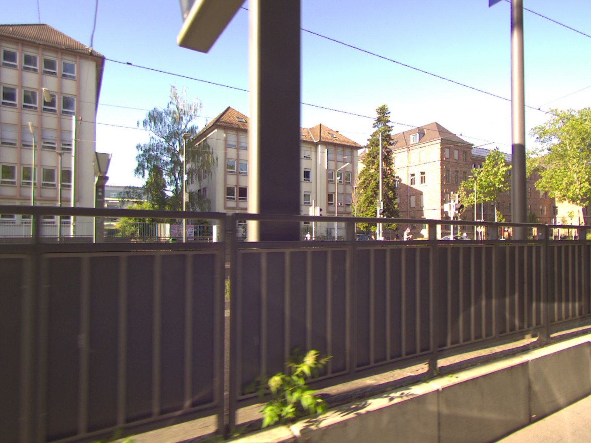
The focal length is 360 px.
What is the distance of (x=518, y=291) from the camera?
2.90m

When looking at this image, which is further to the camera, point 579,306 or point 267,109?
point 579,306

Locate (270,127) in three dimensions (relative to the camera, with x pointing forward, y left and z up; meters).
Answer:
(1.98, 0.14, 0.49)

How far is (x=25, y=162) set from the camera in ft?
103

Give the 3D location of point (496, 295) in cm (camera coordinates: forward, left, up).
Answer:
(278, -153, -54)

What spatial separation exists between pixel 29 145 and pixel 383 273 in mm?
38411

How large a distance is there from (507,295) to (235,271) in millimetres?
9280

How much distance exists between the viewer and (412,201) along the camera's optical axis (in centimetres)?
6499

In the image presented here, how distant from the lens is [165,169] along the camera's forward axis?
129 ft

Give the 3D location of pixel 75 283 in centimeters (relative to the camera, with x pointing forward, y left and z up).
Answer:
(917, 560, -152)

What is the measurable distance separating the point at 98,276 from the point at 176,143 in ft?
121

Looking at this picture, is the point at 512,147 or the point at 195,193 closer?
the point at 512,147

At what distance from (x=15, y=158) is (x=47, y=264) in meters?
23.3

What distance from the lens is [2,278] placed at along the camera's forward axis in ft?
27.5

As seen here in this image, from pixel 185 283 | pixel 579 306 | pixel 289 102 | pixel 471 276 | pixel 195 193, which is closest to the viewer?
pixel 289 102

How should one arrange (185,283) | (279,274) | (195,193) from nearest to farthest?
(185,283) < (279,274) < (195,193)

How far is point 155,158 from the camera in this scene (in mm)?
39670

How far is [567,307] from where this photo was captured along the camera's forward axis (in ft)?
10.9

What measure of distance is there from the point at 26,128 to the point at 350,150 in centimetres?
4067

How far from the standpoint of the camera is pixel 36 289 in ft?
25.8

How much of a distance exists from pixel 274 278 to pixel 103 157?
6029mm

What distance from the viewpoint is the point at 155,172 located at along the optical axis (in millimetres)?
41017

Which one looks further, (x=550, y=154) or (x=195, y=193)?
(x=550, y=154)
